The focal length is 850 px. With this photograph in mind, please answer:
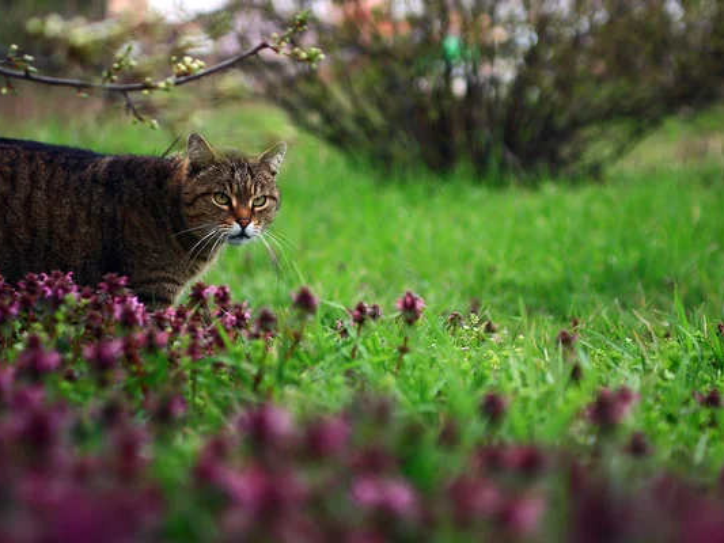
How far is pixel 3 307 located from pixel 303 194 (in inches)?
167

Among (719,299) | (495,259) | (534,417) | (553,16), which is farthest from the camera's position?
(553,16)

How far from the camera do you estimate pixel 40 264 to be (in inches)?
117

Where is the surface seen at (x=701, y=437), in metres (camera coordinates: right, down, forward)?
(0.82, 0.40, 2.04)

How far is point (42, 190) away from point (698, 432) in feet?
7.51

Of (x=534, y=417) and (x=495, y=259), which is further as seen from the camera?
(x=495, y=259)

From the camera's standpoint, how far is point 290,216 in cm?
569

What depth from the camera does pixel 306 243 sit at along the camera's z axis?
5.15 metres

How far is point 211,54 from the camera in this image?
7646 mm

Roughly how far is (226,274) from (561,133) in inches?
137

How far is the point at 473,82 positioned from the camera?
6.57m

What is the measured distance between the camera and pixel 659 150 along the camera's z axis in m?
10.1

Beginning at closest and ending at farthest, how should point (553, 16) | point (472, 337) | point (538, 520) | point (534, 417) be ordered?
point (538, 520) → point (534, 417) → point (472, 337) → point (553, 16)

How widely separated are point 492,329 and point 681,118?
22.9 ft

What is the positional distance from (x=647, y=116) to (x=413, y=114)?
1988 mm

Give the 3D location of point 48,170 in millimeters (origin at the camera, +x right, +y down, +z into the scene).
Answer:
(-1134, -366, 3101)

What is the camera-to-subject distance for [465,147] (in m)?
6.77

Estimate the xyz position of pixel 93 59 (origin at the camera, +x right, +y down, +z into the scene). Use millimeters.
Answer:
(-2000, -1582, 6373)

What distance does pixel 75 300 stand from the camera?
219 centimetres

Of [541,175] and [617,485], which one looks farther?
[541,175]

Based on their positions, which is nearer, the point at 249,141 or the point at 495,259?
the point at 495,259

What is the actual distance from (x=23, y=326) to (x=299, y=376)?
92cm

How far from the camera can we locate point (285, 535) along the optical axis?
1181 mm
